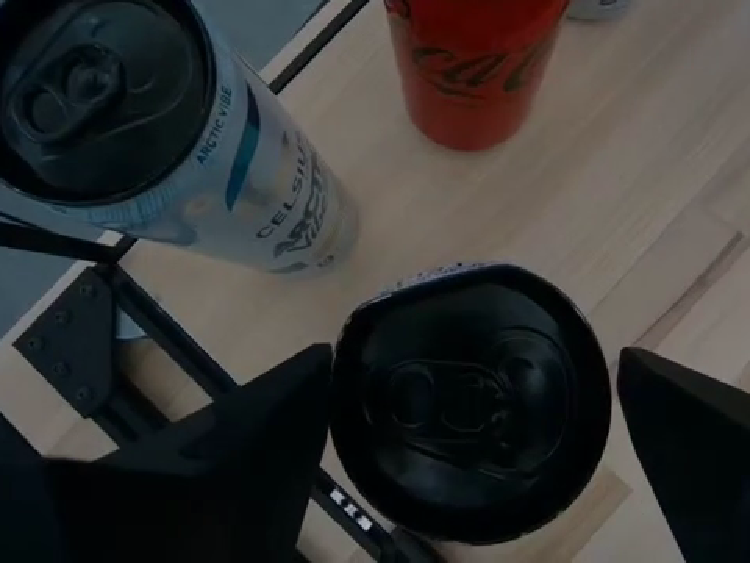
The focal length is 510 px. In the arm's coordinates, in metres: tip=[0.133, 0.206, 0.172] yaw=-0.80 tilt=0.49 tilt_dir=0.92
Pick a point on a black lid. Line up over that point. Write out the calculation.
Black lid: pixel (474, 383)
Where the gripper would land: (490, 374)
Gap right in the picture ≈ -0.003 m
Gap up in the picture ≈ -0.001 m
Picture right, in the arm's axes = (cos(yaw), sin(yaw)) = (cos(-0.80), sin(-0.80)) = (0.697, -0.717)
Picture up, in the arm's axes = (-sin(yaw), cos(yaw)) = (0.717, 0.697)
Move = gap right × picture right + gap up × picture up = -0.003 × (0.697, -0.717) + (-0.001) × (0.717, 0.697) = (-0.003, 0.001) m
Target = tip + move = (0.133, 0.206) + (-0.003, 0.001) = (0.130, 0.207) m
Length of the move = √((-0.003)² + 0.001²) = 0.003 m
Lined up before the move (within 0.02 m)? 0.003 < 0.02, so yes
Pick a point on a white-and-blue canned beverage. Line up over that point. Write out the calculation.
White-and-blue canned beverage: pixel (147, 135)
Where the gripper would land: (490, 374)
Gap right in the picture ≈ -0.070 m
Gap up in the picture ≈ 0.050 m
Picture right, in the arm's axes = (cos(yaw), sin(yaw)) = (cos(-0.80), sin(-0.80)) = (0.697, -0.717)
Picture up, in the arm's axes = (-sin(yaw), cos(yaw)) = (0.717, 0.697)
Move = gap right × picture right + gap up × picture up = -0.070 × (0.697, -0.717) + 0.050 × (0.717, 0.697) = (-0.013, 0.085) m
Target = tip + move = (0.133, 0.206) + (-0.013, 0.085) = (0.120, 0.291) m
Length of the move = √((-0.013)² + 0.085²) = 0.086 m
Lined up before the move (within 0.02 m)? 0.086 ≥ 0.02, so no
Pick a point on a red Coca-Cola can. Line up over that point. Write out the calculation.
Red Coca-Cola can: pixel (474, 44)
Where the gripper would land: (490, 374)
Gap right in the picture ≈ -0.004 m
Gap up in the picture ≈ 0.098 m
Picture right, in the arm's axes = (cos(yaw), sin(yaw)) = (cos(-0.80), sin(-0.80)) = (0.697, -0.717)
Picture up, in the arm's axes = (-sin(yaw), cos(yaw)) = (0.717, 0.697)
Move = gap right × picture right + gap up × picture up = -0.004 × (0.697, -0.717) + 0.098 × (0.717, 0.697) = (0.067, 0.071) m
Target = tip + move = (0.133, 0.206) + (0.067, 0.071) = (0.200, 0.277) m
Length of the move = √(0.067² + 0.071²) = 0.098 m
Lined up before the move (within 0.02 m)? 0.098 ≥ 0.02, so no
